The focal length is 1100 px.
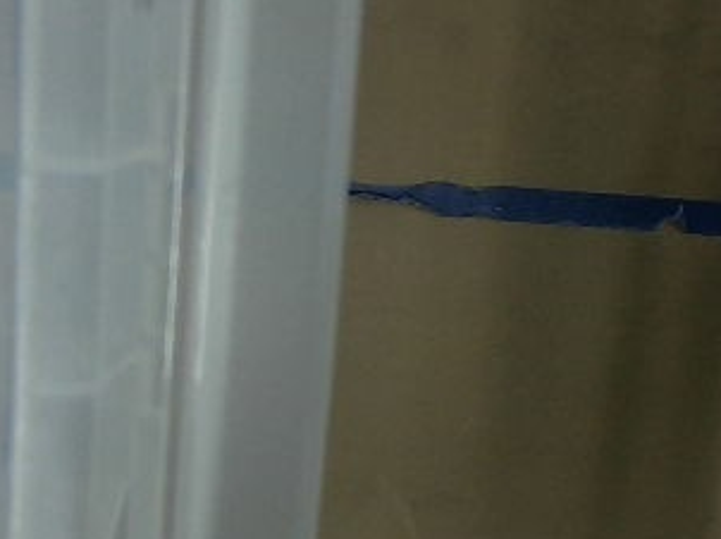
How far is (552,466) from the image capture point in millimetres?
328

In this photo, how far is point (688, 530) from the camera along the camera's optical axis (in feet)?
1.093

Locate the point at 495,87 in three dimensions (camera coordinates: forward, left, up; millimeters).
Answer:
(301, -37, 50)

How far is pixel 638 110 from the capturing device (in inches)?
11.90

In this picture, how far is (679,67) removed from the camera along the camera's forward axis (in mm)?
299

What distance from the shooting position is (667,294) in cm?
31.5

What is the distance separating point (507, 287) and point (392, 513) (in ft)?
0.251

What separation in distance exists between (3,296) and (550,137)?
15.5cm

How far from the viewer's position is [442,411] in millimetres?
323

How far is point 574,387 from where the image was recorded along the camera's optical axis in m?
0.322

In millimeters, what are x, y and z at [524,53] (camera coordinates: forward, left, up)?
(298, -45, 59)

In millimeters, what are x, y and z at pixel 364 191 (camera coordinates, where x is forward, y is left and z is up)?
(308, -1, 22)

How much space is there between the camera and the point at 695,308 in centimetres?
31.6

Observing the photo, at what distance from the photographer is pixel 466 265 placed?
313 millimetres

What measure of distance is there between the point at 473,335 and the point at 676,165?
0.075 meters

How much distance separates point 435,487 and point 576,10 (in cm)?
14.4
